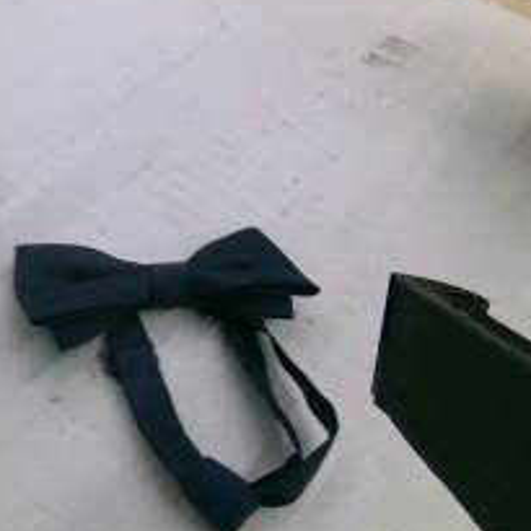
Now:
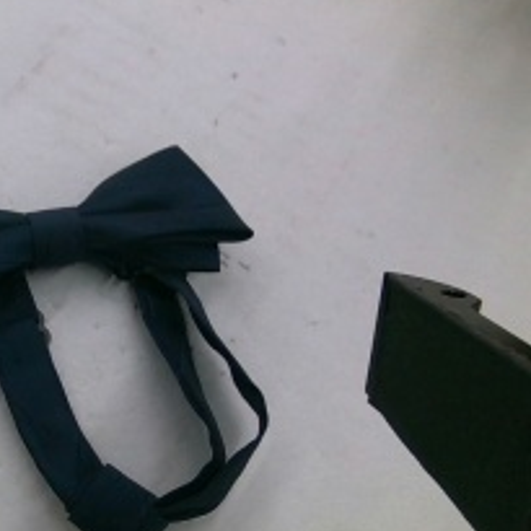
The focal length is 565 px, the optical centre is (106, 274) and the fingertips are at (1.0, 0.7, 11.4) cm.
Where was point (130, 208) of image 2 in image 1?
[224, 266]
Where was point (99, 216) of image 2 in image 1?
[201, 270]
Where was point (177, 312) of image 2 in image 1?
[258, 349]
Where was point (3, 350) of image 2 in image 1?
[126, 366]
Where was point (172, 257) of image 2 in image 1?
[256, 305]
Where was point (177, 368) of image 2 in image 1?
[262, 387]
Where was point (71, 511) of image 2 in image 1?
[183, 486]
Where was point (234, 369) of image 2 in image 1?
[306, 390]
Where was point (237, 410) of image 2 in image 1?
[310, 422]
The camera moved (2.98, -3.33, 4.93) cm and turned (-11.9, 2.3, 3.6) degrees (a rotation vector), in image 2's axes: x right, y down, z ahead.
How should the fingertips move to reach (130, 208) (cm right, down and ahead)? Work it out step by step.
Same point in image 1: (224, 266)
Lens distortion: small
Without the rotation = (224, 266) rotated by (11.9, -2.3, -3.6) degrees = (199, 140)
Disparity in x = 199 - 130 = 69 px
Pixels from centre = 199 - 106 = 93 px
Depth = (focal length * move right - pixels from centre * move ahead) / disparity = (565 * 2.98 - 93 * 4.93) / 69 = (1683.7 - 458.49) / 69 = 1225.21 / 69 = 17.8 cm
Right of the camera = (x - centre x) * depth / focal length = (130 - 106) * 17.8 / 565 = 0.8 cm
Down from the camera = (y - centre y) * depth / focal length = (208 - 274) * 17.8 / 565 = -2.1 cm
Offset = (right, down, depth) - fingertips = (0.8, -2.1, 17.8) - (1.0, 0.7, 11.4) = (-0.2, -2.8, 6.4) cm
If I closed now, would that point be between the fingertips? no
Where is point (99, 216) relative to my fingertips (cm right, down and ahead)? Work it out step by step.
Same point in image 1: (201, 270)
Lens distortion: small
Without the rotation = (201, 270) rotated by (11.9, -2.3, -3.6) degrees = (176, 146)
Disparity in x = 176 - 99 = 77 px
Pixels from centre = 176 - 106 = 70 px
Depth = (focal length * move right - pixels from centre * move ahead) / disparity = (565 * 2.98 - 70 * 4.93) / 77 = (1683.7 - 345.1) / 77 = 1338.6 / 77 = 17.4 cm
Right of the camera = (x - centre x) * depth / focal length = (99 - 106) * 17.4 / 565 = -0.2 cm
Down from the camera = (y - centre y) * depth / focal length = (216 - 274) * 17.4 / 565 = -1.8 cm
Offset = (right, down, depth) - fingertips = (-0.2, -1.8, 17.4) - (1.0, 0.7, 11.4) = (-1.2, -2.5, 6.0) cm
If I closed now, would that point be between the fingertips? no
